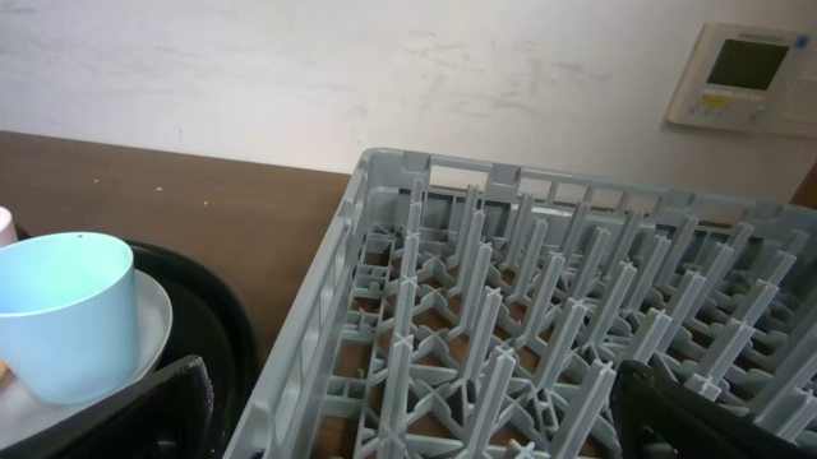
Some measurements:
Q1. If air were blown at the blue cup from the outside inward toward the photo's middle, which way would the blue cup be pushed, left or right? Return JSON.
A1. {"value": "right"}

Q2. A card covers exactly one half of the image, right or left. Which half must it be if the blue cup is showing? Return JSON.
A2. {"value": "right"}

